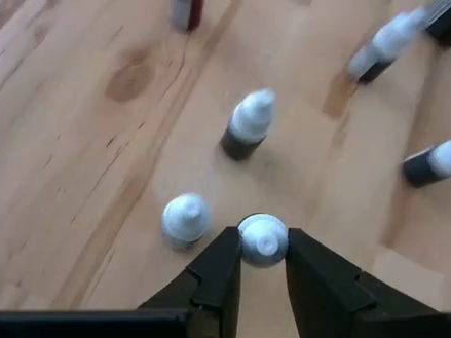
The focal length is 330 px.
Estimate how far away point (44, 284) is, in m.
0.140
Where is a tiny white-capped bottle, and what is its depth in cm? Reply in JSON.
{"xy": [186, 214], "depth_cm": 11.2}
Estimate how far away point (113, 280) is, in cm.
14.7
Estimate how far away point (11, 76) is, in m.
0.159
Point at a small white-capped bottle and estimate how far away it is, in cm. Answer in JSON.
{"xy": [377, 54], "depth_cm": 18.0}
